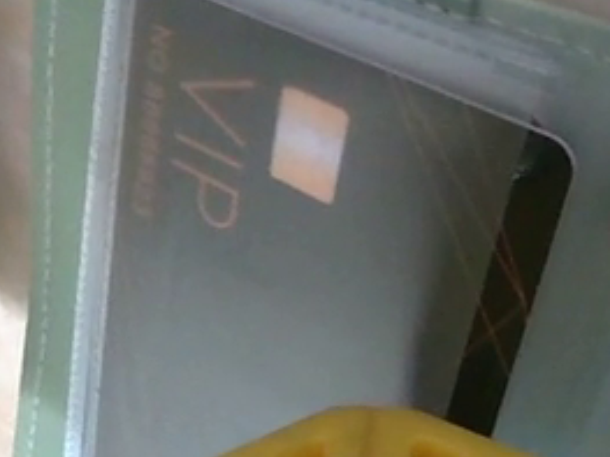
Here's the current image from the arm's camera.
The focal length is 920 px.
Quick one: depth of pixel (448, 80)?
8.4 cm
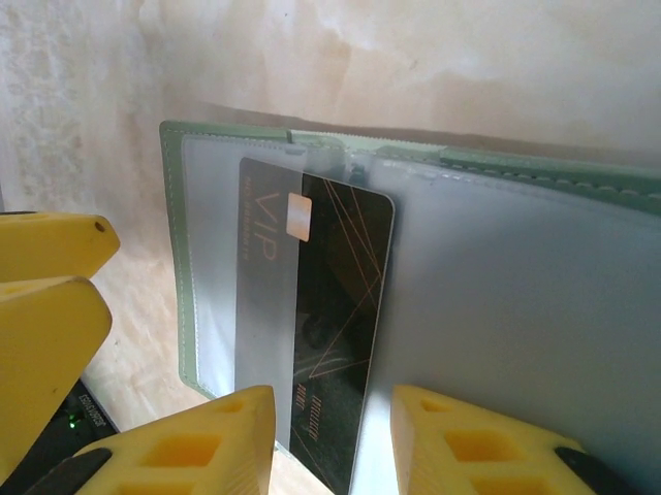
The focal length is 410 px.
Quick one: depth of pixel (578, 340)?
6.7 cm
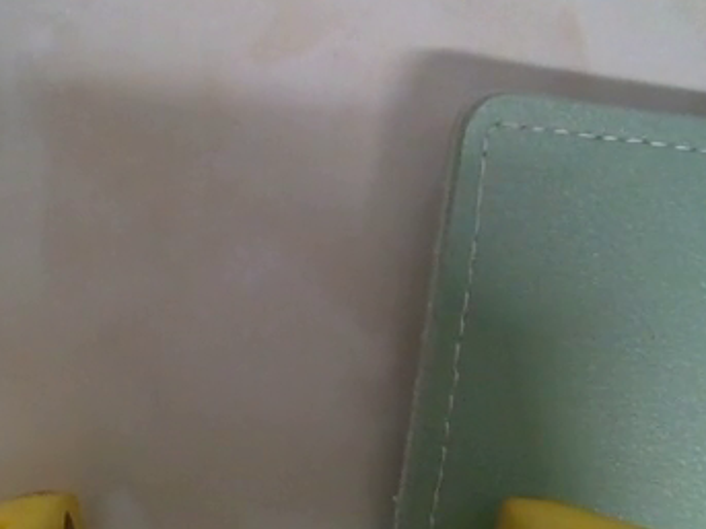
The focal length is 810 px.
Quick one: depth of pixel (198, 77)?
9.0 cm
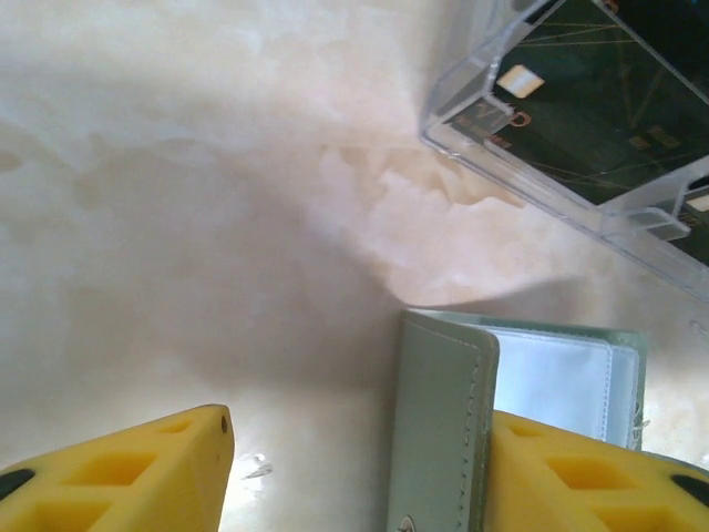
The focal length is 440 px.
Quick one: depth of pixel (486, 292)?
16.6 cm
